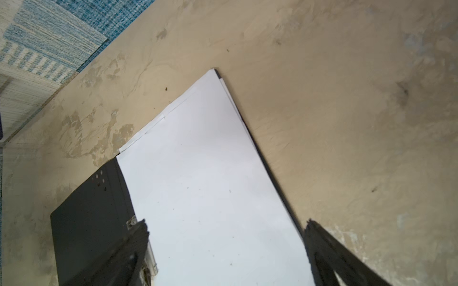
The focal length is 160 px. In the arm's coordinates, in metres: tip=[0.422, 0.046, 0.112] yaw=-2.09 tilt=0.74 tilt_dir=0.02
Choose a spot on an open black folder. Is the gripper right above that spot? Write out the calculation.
Open black folder: pixel (91, 223)
Spot straight below the gripper: (260, 201)
Offset right in the picture ≈ -0.315 m
Offset up in the picture ≈ -0.059 m
Picture right, in the arm's axes = (cos(yaw), sin(yaw)) = (cos(-2.09), sin(-2.09)) = (-0.496, -0.868)
Picture up, in the arm's axes = (-sin(yaw), cos(yaw)) = (0.868, -0.496)
Move = offset right × picture right + offset up × picture up = -0.315 × (-0.496, -0.868) + (-0.059) × (0.868, -0.496) = (0.105, 0.303) m
New position = tip + move = (0.422, 0.046) + (0.105, 0.303) = (0.527, 0.349) m
Distance to move = √(0.105² + 0.303²) = 0.321 m
Lined up (within 0.02 m)? 0.321 ≥ 0.02, so no
